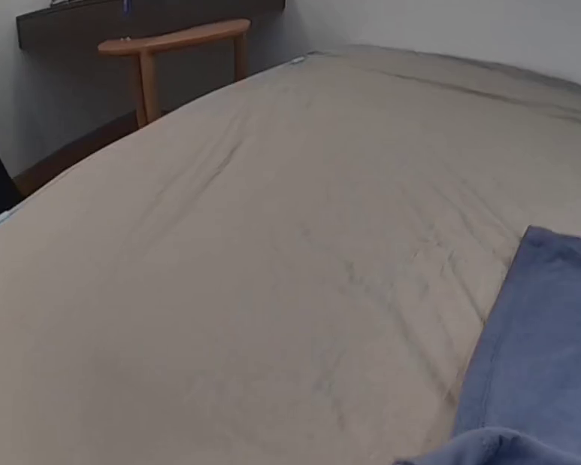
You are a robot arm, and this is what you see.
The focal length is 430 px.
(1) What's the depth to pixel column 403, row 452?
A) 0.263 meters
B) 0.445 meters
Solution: A
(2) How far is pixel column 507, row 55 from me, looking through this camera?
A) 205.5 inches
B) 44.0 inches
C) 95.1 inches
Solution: B
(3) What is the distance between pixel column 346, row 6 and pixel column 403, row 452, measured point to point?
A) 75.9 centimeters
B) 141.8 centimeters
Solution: B
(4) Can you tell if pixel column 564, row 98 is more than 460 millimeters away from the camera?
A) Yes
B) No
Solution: A
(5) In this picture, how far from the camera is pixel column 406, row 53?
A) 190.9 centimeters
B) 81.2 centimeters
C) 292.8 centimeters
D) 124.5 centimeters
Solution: D
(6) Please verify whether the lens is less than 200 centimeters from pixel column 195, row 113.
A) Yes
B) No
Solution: A
